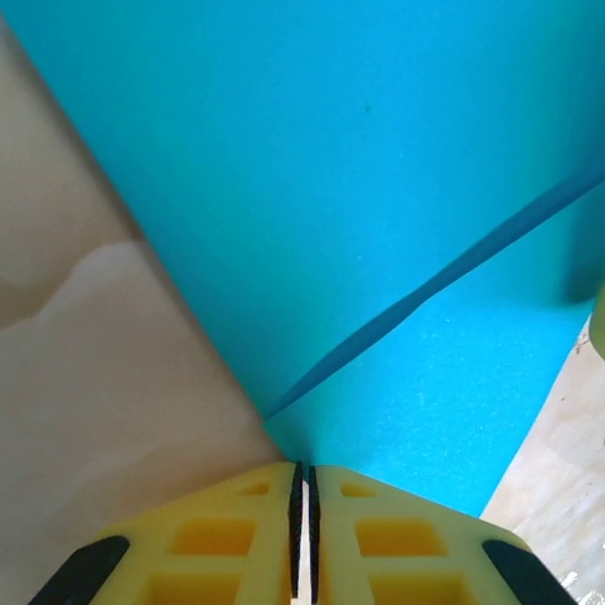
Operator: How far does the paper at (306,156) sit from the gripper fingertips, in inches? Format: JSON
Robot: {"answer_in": 2.4}
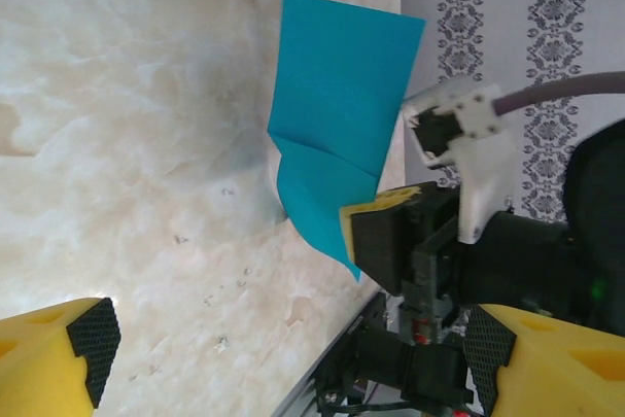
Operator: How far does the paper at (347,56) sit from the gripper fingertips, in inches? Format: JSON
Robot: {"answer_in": 7.3}
